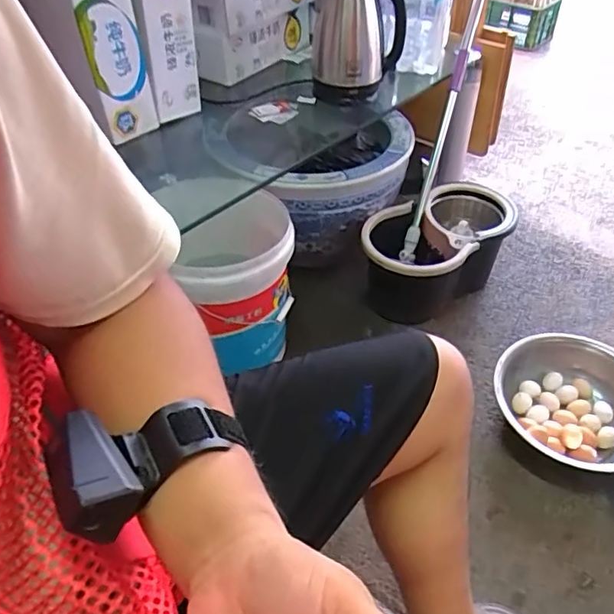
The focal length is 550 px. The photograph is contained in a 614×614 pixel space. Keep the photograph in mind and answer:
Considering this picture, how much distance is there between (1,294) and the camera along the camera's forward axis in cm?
29.4

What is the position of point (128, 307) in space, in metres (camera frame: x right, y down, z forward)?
(-0.103, 0.000, 0.330)

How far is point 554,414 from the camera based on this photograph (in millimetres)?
1071

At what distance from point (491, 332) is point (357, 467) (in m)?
0.901

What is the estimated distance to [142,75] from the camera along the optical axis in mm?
988

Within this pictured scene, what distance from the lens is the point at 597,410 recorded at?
42.86 inches

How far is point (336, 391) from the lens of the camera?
0.482 metres

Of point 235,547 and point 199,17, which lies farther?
point 199,17

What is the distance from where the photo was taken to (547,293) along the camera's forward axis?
54.80 inches

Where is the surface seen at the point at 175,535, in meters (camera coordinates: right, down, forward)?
(-0.063, 0.111, 0.271)

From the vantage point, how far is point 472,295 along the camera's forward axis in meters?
1.400

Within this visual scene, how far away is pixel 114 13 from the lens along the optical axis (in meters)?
0.928

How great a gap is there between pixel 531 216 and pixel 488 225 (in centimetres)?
35.3

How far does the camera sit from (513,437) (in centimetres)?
107.4

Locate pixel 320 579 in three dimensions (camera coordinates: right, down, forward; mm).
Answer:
(6, 109, 218)

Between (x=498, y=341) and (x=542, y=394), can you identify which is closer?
(x=542, y=394)

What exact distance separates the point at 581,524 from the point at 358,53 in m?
1.000

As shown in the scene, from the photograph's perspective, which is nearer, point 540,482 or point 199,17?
point 540,482

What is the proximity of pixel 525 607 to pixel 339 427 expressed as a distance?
64.2 cm

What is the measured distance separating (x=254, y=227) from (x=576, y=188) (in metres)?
1.150

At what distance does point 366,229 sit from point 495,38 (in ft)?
2.018

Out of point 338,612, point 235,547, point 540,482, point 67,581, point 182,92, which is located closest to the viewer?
point 338,612

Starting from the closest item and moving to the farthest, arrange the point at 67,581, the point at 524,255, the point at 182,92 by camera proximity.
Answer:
1. the point at 67,581
2. the point at 182,92
3. the point at 524,255
